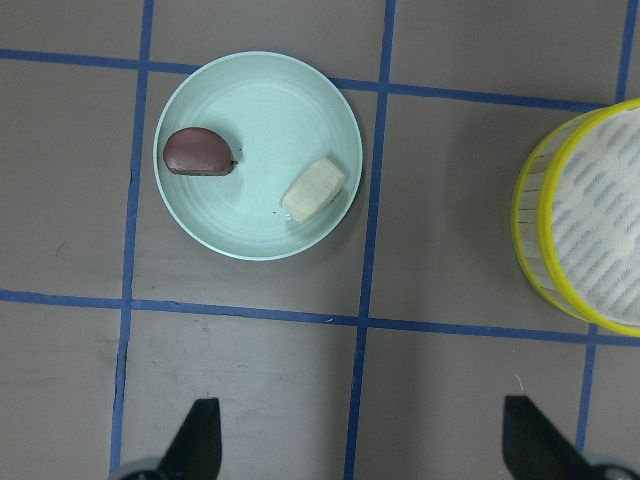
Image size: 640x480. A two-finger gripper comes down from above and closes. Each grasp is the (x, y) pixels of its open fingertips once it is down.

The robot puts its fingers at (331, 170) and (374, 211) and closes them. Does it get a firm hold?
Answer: No

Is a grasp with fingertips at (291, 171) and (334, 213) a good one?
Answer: Yes

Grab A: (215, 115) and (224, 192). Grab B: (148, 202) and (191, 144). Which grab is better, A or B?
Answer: A

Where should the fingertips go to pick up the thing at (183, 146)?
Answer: [[204, 121], [205, 186]]

